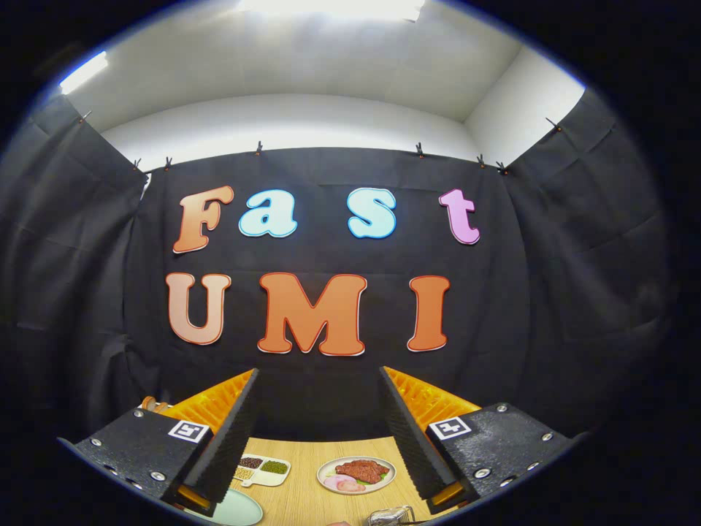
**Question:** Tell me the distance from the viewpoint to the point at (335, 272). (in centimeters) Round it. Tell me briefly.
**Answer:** The point at (335, 272) sits 81 cm from the camera.

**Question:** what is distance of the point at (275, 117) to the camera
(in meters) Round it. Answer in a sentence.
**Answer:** Relative to the camera, the point at (275, 117) sits at a depth of 1.13 m.

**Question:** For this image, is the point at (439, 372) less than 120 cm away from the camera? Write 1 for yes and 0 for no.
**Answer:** 1

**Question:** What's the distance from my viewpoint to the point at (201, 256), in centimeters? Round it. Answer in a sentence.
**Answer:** From the lens, the point at (201, 256) is about 79 cm away.

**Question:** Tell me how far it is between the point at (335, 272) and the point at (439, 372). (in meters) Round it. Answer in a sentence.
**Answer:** As the crow flies, the point at (335, 272) to the point at (439, 372) is 0.57 m.

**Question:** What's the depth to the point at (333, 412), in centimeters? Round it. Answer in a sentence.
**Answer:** The distance from the camera to the point at (333, 412) is 68 cm.

